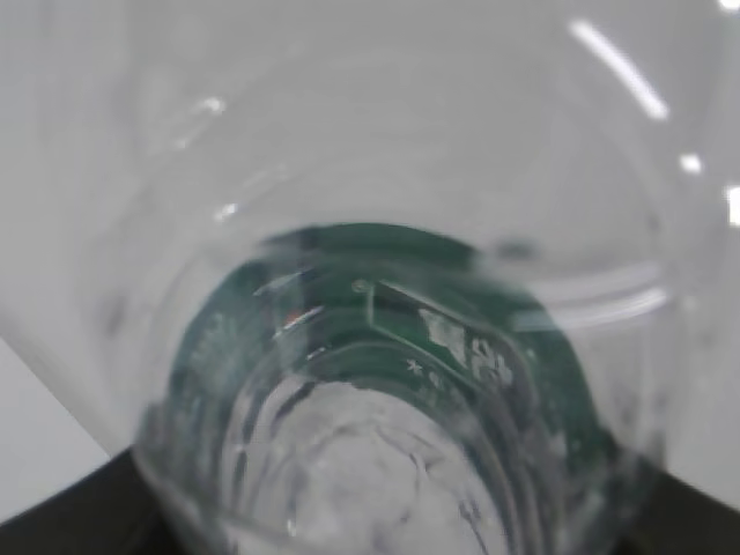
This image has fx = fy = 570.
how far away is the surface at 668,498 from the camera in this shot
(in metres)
0.070

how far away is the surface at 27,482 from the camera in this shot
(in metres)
0.367

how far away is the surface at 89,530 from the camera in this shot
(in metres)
0.063

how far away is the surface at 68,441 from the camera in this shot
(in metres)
0.420

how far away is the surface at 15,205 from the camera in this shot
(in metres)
0.436

